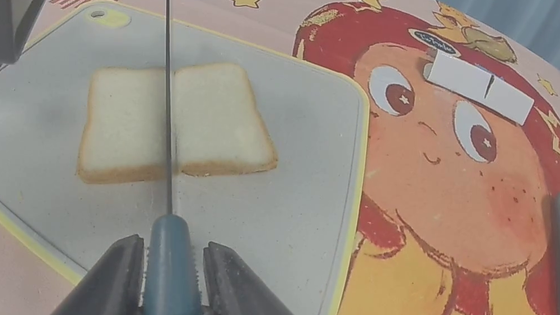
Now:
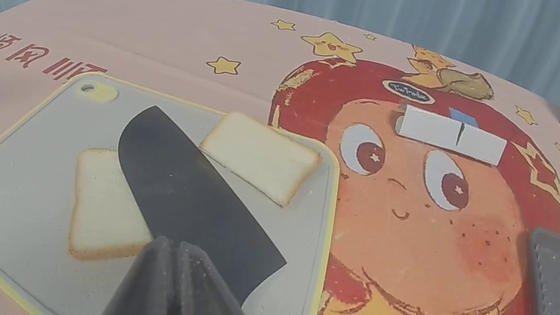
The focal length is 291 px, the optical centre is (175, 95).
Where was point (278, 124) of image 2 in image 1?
[302, 56]
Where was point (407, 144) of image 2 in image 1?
[435, 90]
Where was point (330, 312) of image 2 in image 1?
[364, 255]
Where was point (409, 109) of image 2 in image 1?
[438, 55]
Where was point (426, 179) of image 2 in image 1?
[455, 127]
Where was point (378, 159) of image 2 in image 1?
[408, 101]
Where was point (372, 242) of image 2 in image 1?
[404, 184]
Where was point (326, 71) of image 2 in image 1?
[351, 13]
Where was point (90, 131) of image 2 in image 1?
[100, 55]
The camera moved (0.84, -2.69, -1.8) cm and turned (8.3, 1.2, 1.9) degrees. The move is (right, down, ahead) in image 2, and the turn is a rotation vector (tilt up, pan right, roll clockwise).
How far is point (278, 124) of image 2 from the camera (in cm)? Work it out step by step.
Same point in image 1: (302, 56)
Lens distortion: too large to triangulate
Estimated depth ≈ 24.6 cm
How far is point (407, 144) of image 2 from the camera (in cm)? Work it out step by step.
Same point in image 1: (435, 90)
Lens distortion: too large to triangulate
Estimated depth ≈ 22.0 cm
